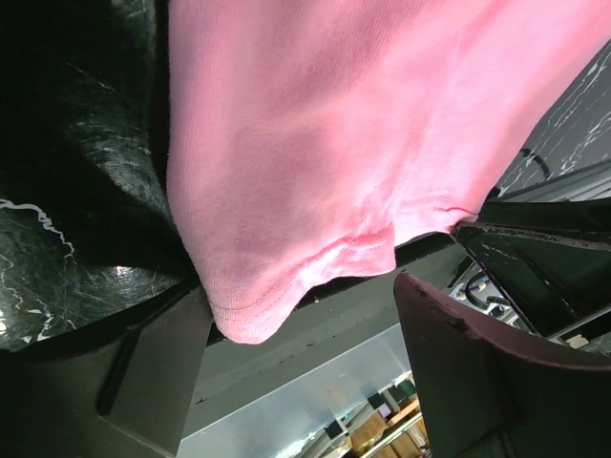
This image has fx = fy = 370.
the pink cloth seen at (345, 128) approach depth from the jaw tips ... 2.1 cm.
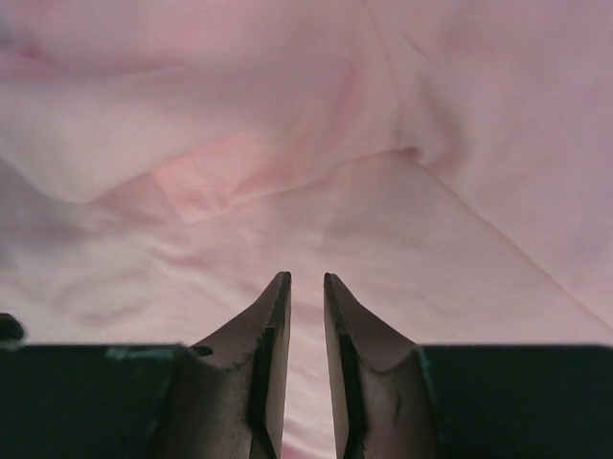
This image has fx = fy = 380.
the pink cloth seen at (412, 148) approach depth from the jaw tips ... 4.4 cm.
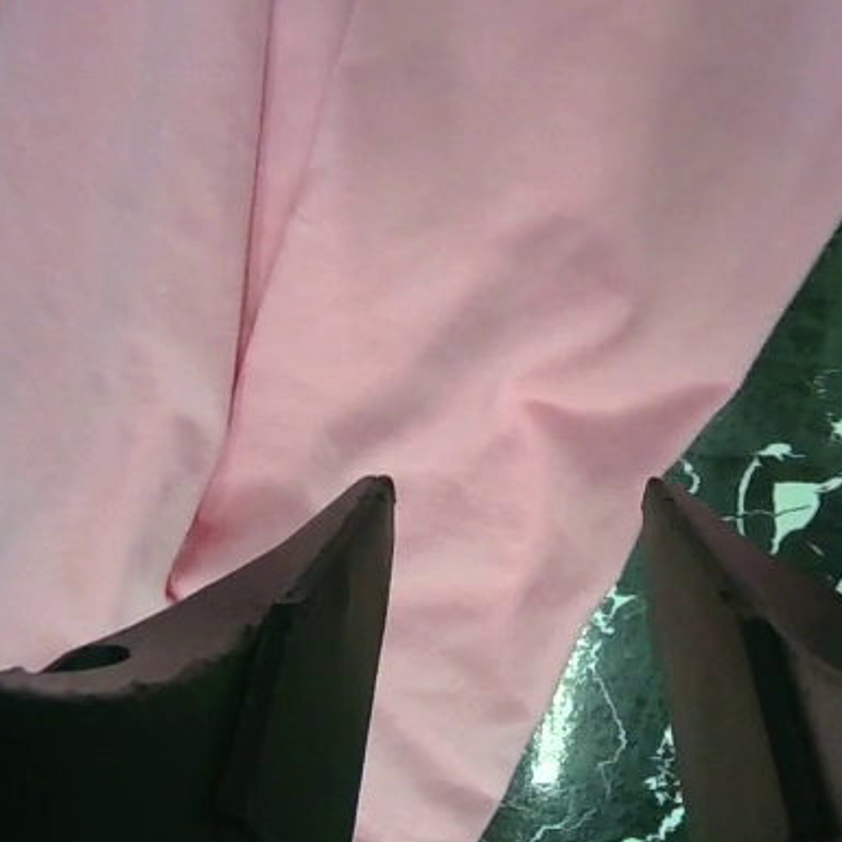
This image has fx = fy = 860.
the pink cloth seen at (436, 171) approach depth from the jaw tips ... 9.0 cm.
